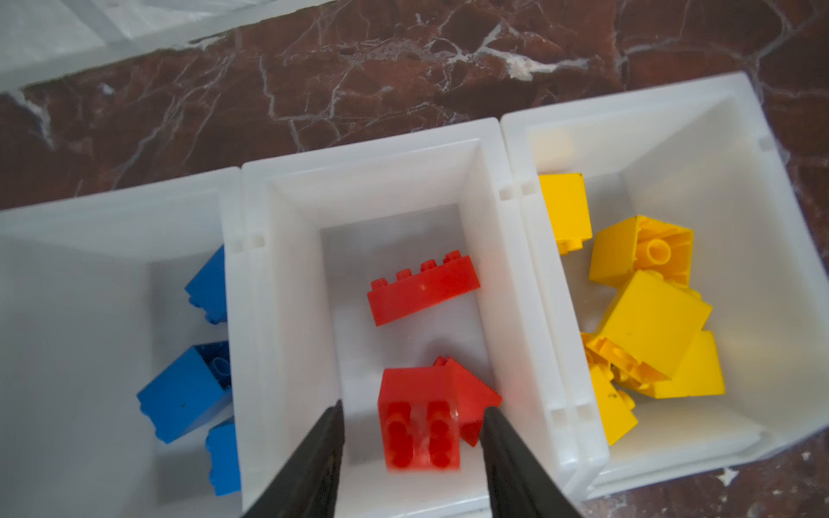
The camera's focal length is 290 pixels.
Sliding the long red lego at (424, 292) over to the square red lego at (420, 431) would move it in the image in this vertical direction: down.
Pushing the square red lego at (420, 431) to the long red lego at (424, 292) moves it, in depth from the camera, farther
